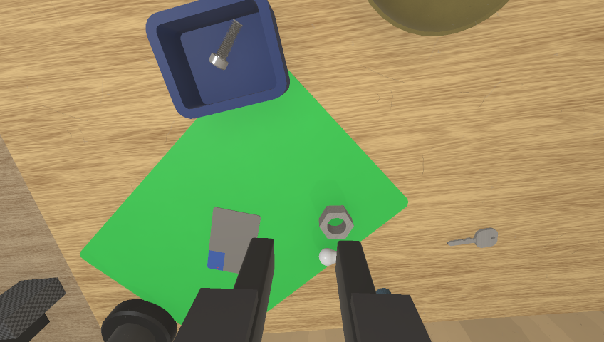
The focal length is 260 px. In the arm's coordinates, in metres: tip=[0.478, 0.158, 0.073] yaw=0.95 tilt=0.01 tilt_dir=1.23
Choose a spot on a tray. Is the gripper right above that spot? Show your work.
Tray: at (202, 36)
Going straight down, the gripper lands at: (306, 177)
Error right in the picture ≈ -0.094 m
Error up in the picture ≈ 0.132 m
Picture right, in the arm's axes = (cos(yaw), sin(yaw)) = (cos(0.95), sin(0.95)) = (0.582, 0.813)
Picture up, in the arm's axes = (-sin(yaw), cos(yaw)) = (-0.813, 0.582)
Move = error right × picture right + error up × picture up = -0.094 × (0.582, 0.813) + 0.132 × (-0.813, 0.582) = (-0.162, 0.000) m
Target = tip + move = (0.478, 0.158) + (-0.162, 0.000) = (0.316, 0.158) m
Distance to move = √((-0.162)² + 0.000²) = 0.162 m
Lined up (within 0.02 m)? 0.162 ≥ 0.02, so no
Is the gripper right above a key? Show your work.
Key: at (479, 239)
Going straight down, the gripper lands at: (306, 177)
Error right in the picture ≈ 0.199 m
Error up in the picture ≈ -0.070 m
Picture right, in the arm's axes = (cos(yaw), sin(yaw)) = (cos(0.95), sin(0.95)) = (0.582, 0.813)
Picture up, in the arm's axes = (-sin(yaw), cos(yaw)) = (-0.813, 0.582)
Move = error right × picture right + error up × picture up = 0.199 × (0.582, 0.813) + (-0.070) × (-0.813, 0.582) = (0.173, 0.121) m
Target = tip + move = (0.478, 0.158) + (0.173, 0.121) = (0.651, 0.279) m
Distance to move = √(0.173² + 0.121²) = 0.211 m
Lined up (within 0.02 m)? 0.211 ≥ 0.02, so no
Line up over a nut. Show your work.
Nut: at (335, 229)
Going straight down, the gripper lands at: (306, 177)
Error right in the picture ≈ 0.035 m
Error up in the picture ≈ -0.059 m
Picture right, in the arm's axes = (cos(yaw), sin(yaw)) = (cos(0.95), sin(0.95)) = (0.582, 0.813)
Picture up, in the arm's axes = (-sin(yaw), cos(yaw)) = (-0.813, 0.582)
Move = error right × picture right + error up × picture up = 0.035 × (0.582, 0.813) + (-0.059) × (-0.813, 0.582) = (0.068, -0.006) m
Target = tip + move = (0.478, 0.158) + (0.068, -0.006) = (0.546, 0.152) m
Distance to move = √(0.068² + (-0.006)²) = 0.068 m
Lined up before moving (within 0.02 m)? 0.068 ≥ 0.02, so no
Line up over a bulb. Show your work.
Bulb: at (327, 256)
Going straight down, the gripper lands at: (306, 177)
Error right in the picture ≈ 0.026 m
Error up in the picture ≈ -0.088 m
Picture right, in the arm's axes = (cos(yaw), sin(yaw)) = (cos(0.95), sin(0.95)) = (0.582, 0.813)
Picture up, in the arm's axes = (-sin(yaw), cos(yaw)) = (-0.813, 0.582)
Move = error right × picture right + error up × picture up = 0.026 × (0.582, 0.813) + (-0.088) × (-0.813, 0.582) = (0.087, -0.030) m
Target = tip + move = (0.478, 0.158) + (0.087, -0.030) = (0.565, 0.128) m
Distance to move = √(0.087² + (-0.030)²) = 0.092 m
Lined up before moving (within 0.02 m)? 0.092 ≥ 0.02, so no
